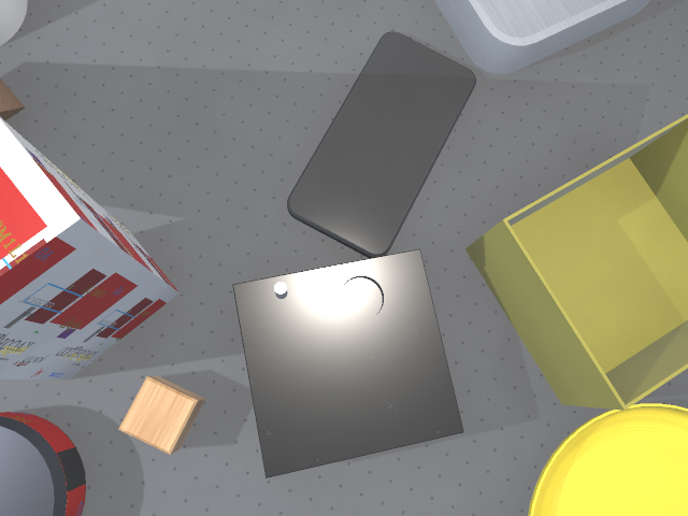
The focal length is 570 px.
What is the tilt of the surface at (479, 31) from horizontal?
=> About 90°
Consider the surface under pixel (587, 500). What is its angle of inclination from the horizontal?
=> About 0°
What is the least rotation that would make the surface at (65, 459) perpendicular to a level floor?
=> About 1°
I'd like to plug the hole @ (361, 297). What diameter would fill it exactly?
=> About 0.023 meters
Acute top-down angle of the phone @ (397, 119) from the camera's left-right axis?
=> About 62°
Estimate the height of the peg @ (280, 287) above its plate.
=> About 0.017 meters
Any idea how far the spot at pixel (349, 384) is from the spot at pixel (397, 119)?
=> About 0.169 meters
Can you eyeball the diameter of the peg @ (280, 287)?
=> About 0.006 meters
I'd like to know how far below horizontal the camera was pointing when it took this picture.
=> About 77°
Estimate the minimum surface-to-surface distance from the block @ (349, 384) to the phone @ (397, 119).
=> About 0.006 meters
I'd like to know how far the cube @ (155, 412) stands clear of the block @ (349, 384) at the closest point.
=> About 0.028 meters
